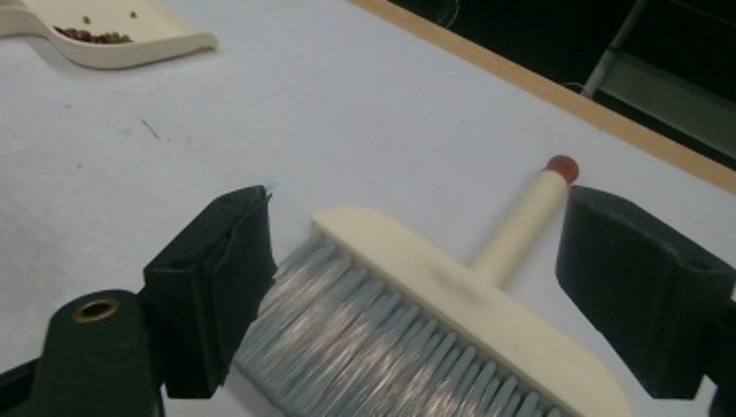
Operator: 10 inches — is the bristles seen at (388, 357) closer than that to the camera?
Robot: yes
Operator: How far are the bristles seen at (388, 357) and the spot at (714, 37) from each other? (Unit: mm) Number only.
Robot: 1560
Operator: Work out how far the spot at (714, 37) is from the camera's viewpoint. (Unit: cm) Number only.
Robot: 123.1
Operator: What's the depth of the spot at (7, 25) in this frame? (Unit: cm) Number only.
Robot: 31.0
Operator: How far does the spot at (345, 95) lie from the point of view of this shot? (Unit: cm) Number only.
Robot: 34.0
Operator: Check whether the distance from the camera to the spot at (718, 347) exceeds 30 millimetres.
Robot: yes
